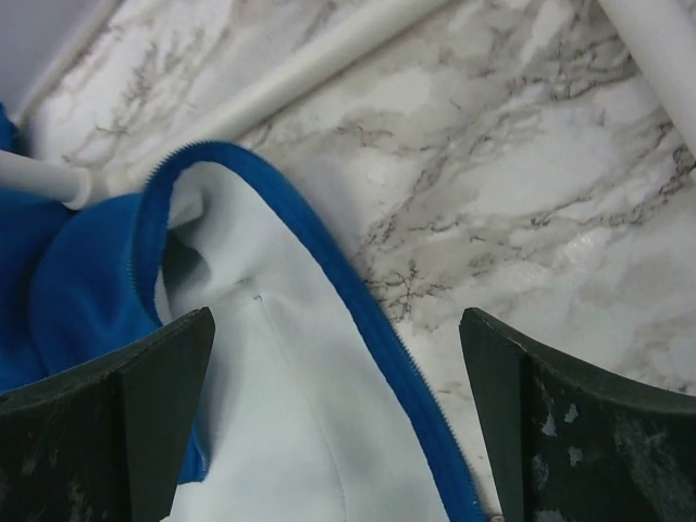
How far is pixel 497,65 from me, looking through this camera? Measure in millimetres. No need to be exact.
=> approximately 245 millimeters
Pixel 612,305 is how far from the camera? Measure in millimetres. No need to be exact.
=> approximately 208 millimeters
I'd like the distance from the camera to pixel 479,161. Measure in millimetres. No need to be exact.
=> approximately 244 millimeters
In this picture, how far from the camera is pixel 600,26? Measure in millimetres. No need to be exact.
=> approximately 224 millimeters
Please compute the straight-line distance between pixel 612,305 and pixel 60,151. Measure in millimetres. No need to be exact.
=> approximately 491 millimeters
Estimate how far from the lens pixel 60,151 is. Measure in millimetres. No need to be exact.
=> approximately 422 millimeters
Give me the range from the camera to pixel 140,170. Measure in millimetres. No need to be exact.
=> approximately 326 millimeters
